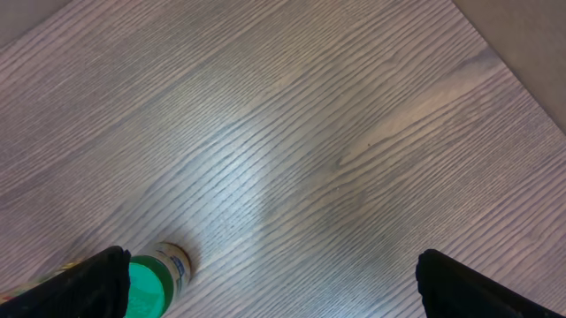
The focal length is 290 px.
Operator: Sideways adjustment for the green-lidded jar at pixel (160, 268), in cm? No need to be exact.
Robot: Left 12cm
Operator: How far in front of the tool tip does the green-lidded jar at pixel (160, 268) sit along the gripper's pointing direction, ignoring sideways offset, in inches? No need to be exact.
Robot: 5in
